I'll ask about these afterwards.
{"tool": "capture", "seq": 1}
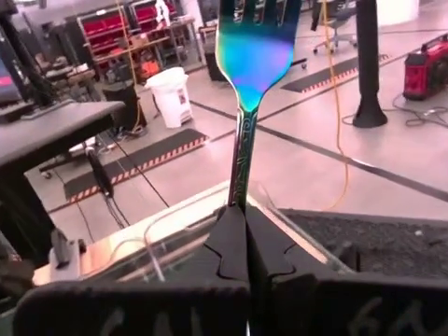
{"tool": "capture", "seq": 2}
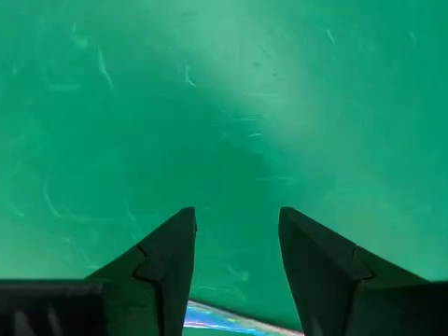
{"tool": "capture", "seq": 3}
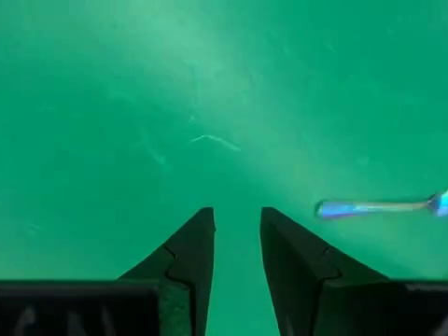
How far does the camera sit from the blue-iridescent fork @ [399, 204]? I'd say 0.33 meters.
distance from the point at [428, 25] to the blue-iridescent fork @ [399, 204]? That's roughly 0.18 meters.
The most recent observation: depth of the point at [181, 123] Its depth is about 0.25 meters.
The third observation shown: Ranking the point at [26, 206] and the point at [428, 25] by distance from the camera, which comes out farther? My answer is the point at [428, 25].
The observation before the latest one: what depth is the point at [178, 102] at Roughly 0.15 meters from the viewpoint.
